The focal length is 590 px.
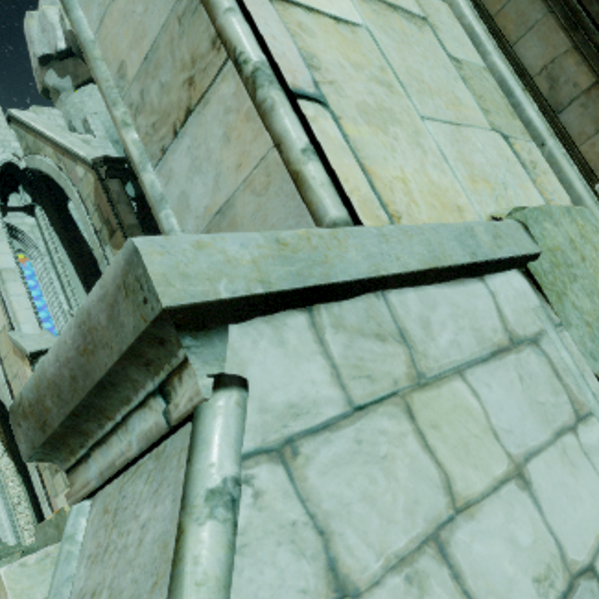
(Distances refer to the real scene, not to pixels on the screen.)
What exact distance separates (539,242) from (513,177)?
1.51 feet

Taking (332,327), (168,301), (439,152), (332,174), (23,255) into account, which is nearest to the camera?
(168,301)

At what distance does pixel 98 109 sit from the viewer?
2756 cm

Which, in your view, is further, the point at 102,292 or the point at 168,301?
the point at 102,292

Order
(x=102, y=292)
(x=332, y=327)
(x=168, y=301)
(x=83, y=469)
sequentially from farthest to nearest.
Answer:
(x=83, y=469)
(x=332, y=327)
(x=102, y=292)
(x=168, y=301)

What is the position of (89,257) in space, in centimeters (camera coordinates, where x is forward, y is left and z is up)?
(2446, 848, 169)

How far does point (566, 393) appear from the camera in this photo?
1912 millimetres

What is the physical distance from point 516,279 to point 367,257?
848 mm

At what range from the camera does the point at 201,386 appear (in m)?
1.09

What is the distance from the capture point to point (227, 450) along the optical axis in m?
1.03

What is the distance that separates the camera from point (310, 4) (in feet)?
7.38

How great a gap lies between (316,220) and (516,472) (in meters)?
0.88

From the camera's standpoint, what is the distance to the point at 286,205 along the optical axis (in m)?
1.83

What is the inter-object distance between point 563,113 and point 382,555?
6.30m

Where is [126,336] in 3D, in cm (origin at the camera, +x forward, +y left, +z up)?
(116, 33, -7)

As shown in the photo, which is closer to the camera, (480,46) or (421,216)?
(421,216)

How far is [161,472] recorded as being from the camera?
1.23m

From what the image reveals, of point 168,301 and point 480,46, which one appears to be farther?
point 480,46

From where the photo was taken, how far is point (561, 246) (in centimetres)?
246

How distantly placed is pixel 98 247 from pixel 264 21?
1986cm

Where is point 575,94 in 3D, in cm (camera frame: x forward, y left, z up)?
(615, -292, 215)

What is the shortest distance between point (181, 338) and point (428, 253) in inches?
33.9

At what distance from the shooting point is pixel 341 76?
2106mm
